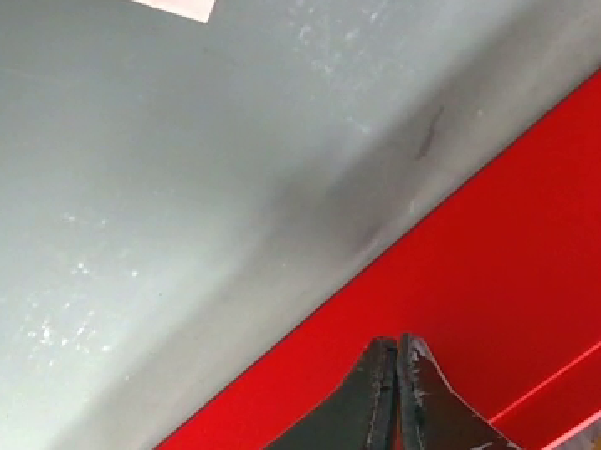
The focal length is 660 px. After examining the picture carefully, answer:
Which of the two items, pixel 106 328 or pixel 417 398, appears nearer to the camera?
pixel 417 398

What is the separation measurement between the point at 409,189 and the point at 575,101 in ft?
0.14

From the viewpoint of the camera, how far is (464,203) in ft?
0.52

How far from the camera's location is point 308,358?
17.3 cm

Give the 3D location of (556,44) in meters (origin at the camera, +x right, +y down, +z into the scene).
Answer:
(0.055, -0.039, 0.137)

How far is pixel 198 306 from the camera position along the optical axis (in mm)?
164

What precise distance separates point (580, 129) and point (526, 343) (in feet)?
0.17

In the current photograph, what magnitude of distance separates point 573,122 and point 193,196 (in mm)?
86

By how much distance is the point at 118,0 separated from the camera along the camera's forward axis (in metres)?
0.11

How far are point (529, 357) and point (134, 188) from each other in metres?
0.09

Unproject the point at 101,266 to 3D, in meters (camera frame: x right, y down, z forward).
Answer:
(-0.042, 0.009, 0.147)

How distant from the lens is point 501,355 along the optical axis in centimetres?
13.6

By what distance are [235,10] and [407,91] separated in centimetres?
4.0

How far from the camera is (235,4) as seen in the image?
0.375 ft

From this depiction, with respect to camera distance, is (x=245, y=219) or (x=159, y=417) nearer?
(x=245, y=219)

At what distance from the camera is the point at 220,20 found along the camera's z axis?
0.12m

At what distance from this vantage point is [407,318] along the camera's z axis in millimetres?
156

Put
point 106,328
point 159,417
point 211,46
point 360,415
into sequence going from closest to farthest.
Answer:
point 360,415 < point 211,46 < point 106,328 < point 159,417

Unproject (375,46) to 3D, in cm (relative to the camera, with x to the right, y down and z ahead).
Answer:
(1.5, -3.4, 12.7)

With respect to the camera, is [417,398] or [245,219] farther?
[245,219]

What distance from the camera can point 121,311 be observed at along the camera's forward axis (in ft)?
0.52

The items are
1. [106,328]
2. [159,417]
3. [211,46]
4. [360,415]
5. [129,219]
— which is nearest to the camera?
[360,415]
